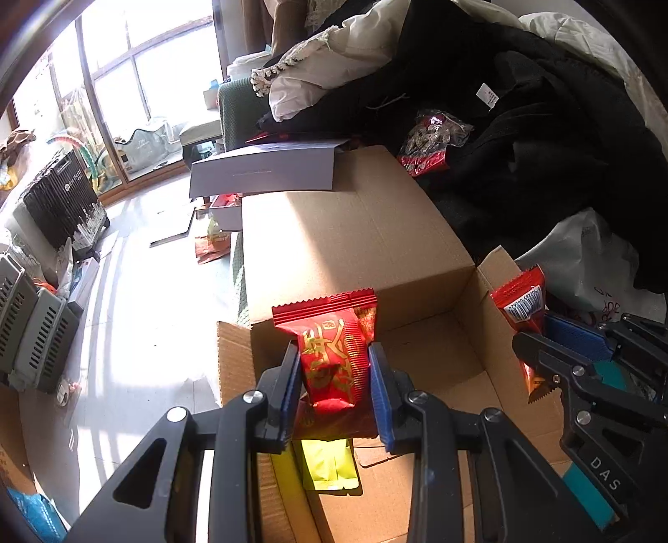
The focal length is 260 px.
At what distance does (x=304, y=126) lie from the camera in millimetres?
409

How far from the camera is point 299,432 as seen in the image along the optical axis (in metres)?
0.10

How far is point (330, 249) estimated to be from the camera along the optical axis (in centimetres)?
24.8

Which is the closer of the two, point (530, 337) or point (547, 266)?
point (530, 337)

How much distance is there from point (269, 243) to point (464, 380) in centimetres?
25.9

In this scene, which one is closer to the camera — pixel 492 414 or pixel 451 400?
pixel 492 414

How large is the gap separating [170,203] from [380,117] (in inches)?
52.62

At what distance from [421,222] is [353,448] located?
24.5 centimetres

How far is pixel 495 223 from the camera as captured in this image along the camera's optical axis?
25.6 cm

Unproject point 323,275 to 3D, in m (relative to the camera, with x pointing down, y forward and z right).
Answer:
(-0.007, 0.233, -0.009)

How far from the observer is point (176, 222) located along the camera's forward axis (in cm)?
109.7

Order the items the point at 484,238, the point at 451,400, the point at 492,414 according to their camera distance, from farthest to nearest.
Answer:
the point at 484,238 → the point at 451,400 → the point at 492,414

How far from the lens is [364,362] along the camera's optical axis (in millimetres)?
106

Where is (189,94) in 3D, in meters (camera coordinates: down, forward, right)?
(-1.795, 1.656, -1.368)

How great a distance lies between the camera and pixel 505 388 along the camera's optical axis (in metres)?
0.21

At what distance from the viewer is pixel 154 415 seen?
56.9 centimetres

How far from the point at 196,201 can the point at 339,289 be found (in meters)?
1.28
